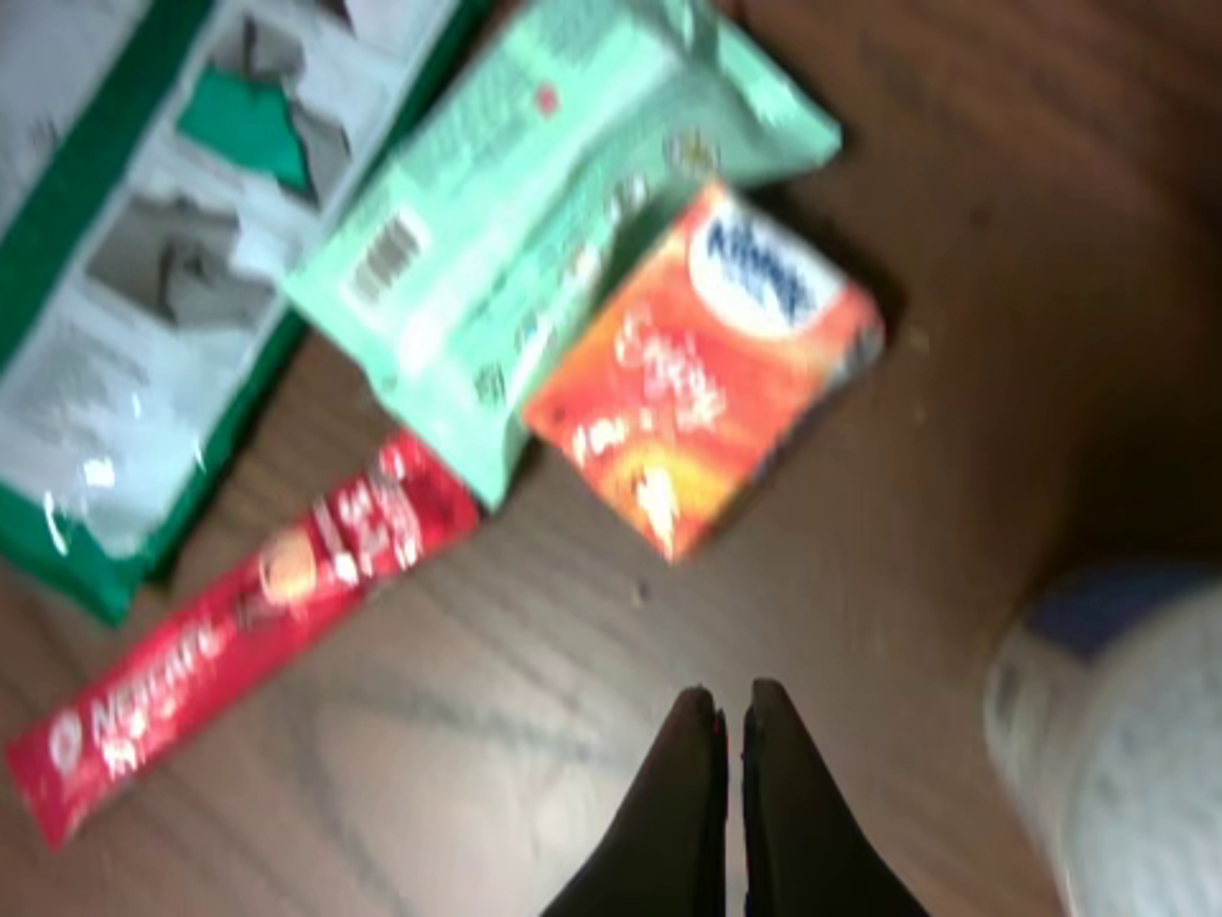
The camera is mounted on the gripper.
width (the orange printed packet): 5.1 centimetres.
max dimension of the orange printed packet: 7.3 centimetres.
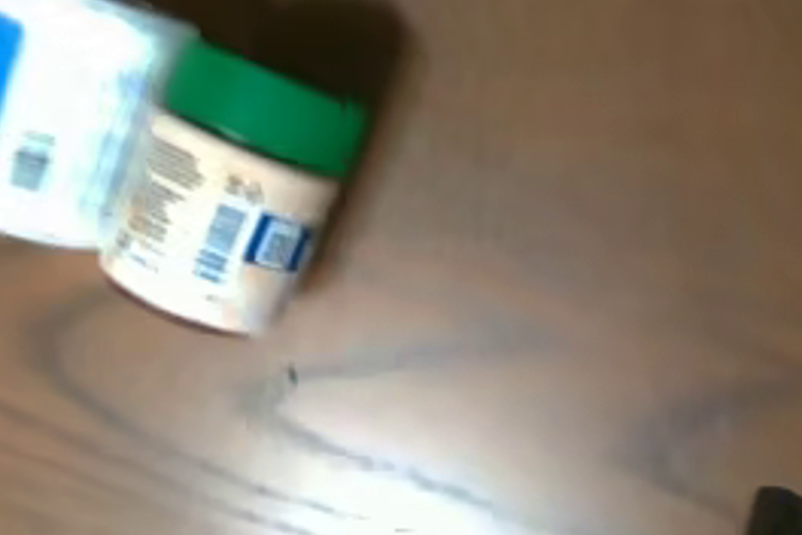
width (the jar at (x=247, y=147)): 6.4 centimetres.
